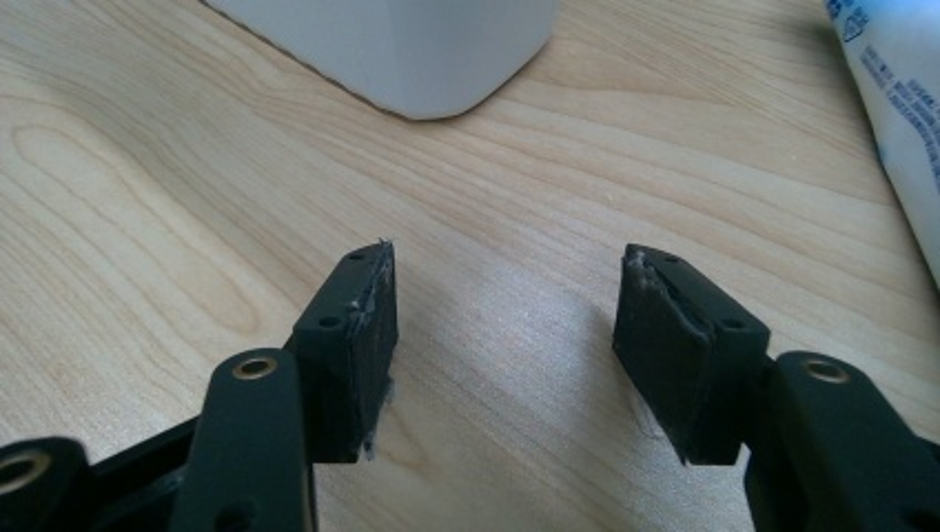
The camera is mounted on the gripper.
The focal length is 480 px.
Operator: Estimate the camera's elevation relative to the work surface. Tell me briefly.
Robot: The camera is 4.0 in above the work surface.
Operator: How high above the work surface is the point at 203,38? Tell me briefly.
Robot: The point at 203,38 is 0.0 in above the work surface.
